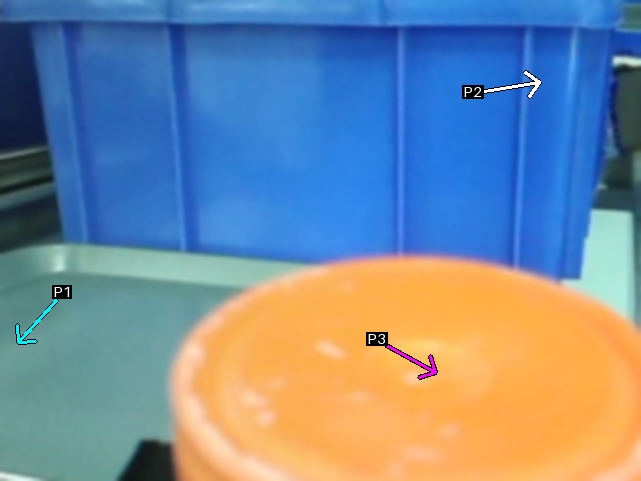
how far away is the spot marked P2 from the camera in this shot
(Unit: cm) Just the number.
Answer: 44.7
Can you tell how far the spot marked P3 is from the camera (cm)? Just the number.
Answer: 8.6
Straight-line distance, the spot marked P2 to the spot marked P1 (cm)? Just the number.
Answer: 29.8
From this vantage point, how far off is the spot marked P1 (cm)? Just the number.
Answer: 44.3
